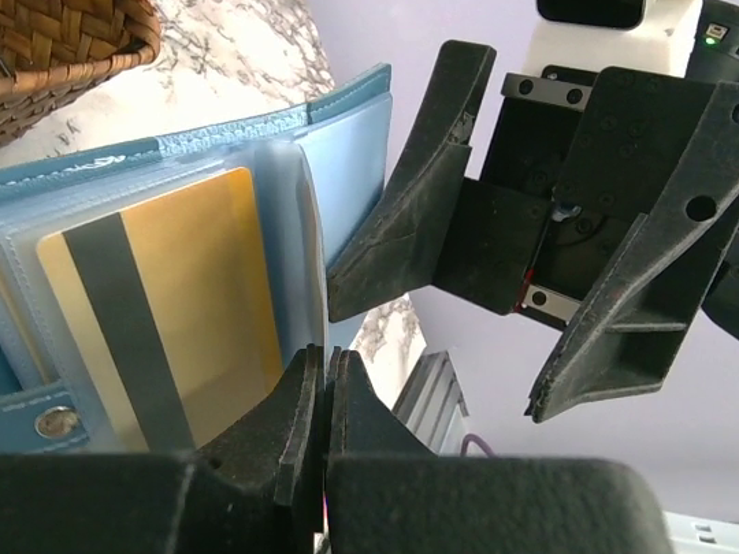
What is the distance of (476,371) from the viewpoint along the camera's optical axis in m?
0.664

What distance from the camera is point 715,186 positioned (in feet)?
0.538

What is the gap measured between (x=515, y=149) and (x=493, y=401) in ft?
1.631

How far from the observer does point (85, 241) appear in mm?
101

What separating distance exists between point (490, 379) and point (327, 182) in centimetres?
54.7

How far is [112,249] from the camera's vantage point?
0.105 metres

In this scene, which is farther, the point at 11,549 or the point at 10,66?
the point at 10,66

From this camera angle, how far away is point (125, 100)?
0.911 feet

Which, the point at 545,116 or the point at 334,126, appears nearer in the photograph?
the point at 334,126

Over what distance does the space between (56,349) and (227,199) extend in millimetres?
51

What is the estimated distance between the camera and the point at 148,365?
116 millimetres

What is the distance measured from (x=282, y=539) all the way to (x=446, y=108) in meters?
0.181

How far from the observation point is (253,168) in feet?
0.454

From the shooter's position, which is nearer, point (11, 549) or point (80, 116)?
point (11, 549)

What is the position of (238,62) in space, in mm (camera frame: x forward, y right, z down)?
(397, -96, -158)

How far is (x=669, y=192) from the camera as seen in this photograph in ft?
0.551

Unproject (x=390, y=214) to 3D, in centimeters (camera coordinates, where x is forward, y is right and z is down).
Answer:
(18.9, 0.7, -2.2)
